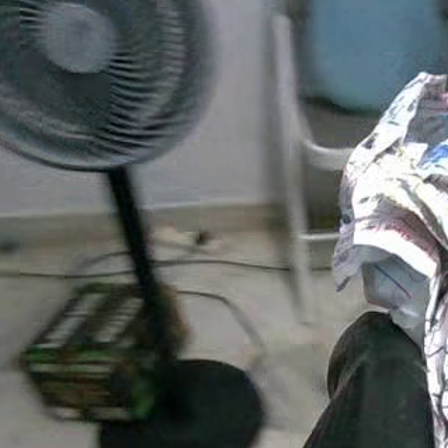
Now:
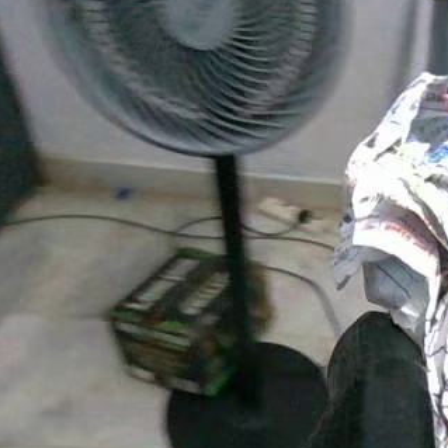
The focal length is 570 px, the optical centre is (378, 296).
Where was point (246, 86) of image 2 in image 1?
[129, 102]
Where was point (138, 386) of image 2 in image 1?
[63, 426]
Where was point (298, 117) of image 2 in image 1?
[184, 124]
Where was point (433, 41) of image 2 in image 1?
[295, 57]
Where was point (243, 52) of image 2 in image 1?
[122, 71]
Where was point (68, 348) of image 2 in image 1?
out of view
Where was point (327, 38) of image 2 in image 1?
[198, 52]
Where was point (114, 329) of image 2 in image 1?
[28, 373]
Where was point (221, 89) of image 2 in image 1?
[107, 108]
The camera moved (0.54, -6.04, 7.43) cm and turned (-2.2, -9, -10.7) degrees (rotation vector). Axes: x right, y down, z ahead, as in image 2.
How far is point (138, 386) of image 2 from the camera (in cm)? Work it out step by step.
In image 1: (63, 426)
Lens distortion: small
Corrected for the turn = (63, 426) rotated by (2.2, 9, 10.7) degrees = (158, 347)
Parallax in y = 347 − 386 = -39 px
Pixels from centre = 347 − 296 = 51 px
Depth = (focal length × move down − pixels from centre × move ahead) ÷ parallax = (570 × (-6.04) − 51 × 7.43) ÷ (-39) = (-3442.8 − 378.93) ÷ (-39) = -3821.73 ÷ (-39) = 98.0 cm
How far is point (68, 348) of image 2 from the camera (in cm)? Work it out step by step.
In image 1: out of view, so can't triangulate
Depth by eye ≈ 103.9 cm
